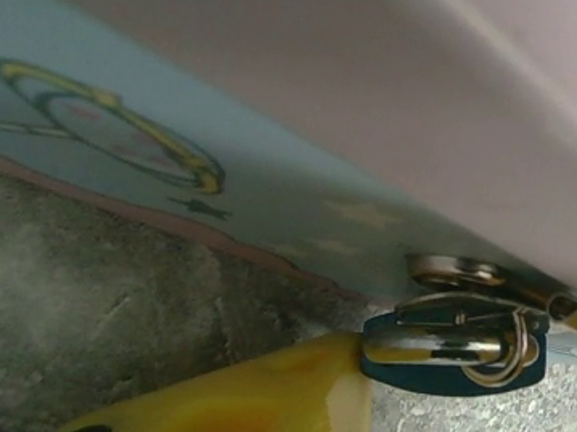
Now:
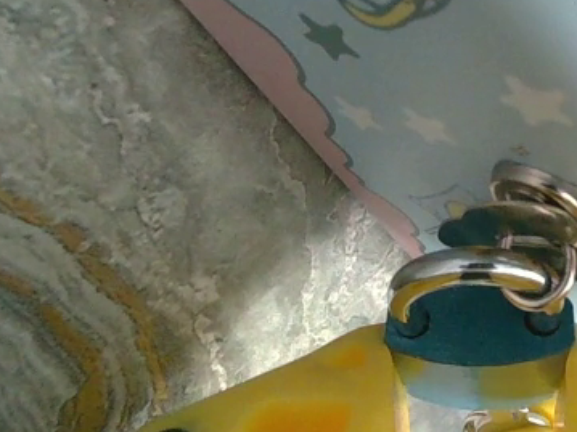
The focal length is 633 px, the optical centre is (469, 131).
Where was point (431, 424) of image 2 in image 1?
out of view
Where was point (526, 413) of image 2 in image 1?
out of view
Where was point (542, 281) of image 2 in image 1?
moved
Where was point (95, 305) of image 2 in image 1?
out of view
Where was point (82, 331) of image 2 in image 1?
out of view
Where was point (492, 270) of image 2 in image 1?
moved
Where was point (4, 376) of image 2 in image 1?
out of view
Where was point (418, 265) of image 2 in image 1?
moved
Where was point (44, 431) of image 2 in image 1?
out of view
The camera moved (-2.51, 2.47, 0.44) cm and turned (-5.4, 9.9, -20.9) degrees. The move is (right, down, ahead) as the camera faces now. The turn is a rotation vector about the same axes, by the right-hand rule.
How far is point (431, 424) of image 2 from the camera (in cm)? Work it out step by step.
Match in image 1: out of view, so can't triangulate
Estimated depth ~ 16.7 cm
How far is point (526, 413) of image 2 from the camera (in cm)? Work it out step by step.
Match in image 1: out of view, so can't triangulate
Estimated depth ~ 11.1 cm
